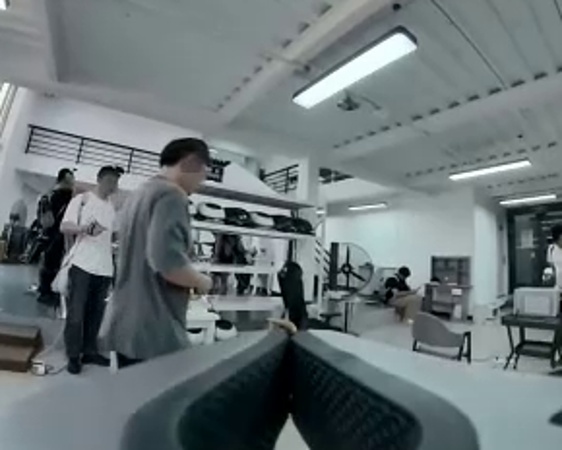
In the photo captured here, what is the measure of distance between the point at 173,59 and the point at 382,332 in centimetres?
477.8

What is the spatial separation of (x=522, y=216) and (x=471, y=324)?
2589 millimetres

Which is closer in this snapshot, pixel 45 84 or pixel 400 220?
pixel 45 84

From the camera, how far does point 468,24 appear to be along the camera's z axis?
1.619m

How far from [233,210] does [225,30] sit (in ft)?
5.797

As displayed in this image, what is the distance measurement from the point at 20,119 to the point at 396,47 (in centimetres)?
748.4

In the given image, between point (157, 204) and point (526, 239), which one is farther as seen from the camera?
point (526, 239)

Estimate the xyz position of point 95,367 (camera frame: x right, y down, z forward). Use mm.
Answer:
(-1614, 1282, 2233)

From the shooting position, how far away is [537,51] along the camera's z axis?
66.69 inches

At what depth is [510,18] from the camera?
1450mm

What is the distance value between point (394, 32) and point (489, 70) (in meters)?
1.402

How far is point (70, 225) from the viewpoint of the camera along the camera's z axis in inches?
86.24

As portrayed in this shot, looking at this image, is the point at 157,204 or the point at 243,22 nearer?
the point at 157,204

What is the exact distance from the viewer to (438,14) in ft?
5.204

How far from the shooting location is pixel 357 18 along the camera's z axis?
5.160ft

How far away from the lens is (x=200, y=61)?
2437 millimetres

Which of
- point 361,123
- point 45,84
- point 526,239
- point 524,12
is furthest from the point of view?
point 526,239

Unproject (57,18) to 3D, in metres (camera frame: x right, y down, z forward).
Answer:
(-1.830, -1.603, 1.661)

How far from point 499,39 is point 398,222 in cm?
431.4

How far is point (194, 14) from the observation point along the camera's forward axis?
1.818 m

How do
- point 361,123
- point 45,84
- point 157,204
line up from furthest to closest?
point 361,123, point 45,84, point 157,204

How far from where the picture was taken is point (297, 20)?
184.9 cm

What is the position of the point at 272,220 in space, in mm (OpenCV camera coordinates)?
(-102, -55, 3387)
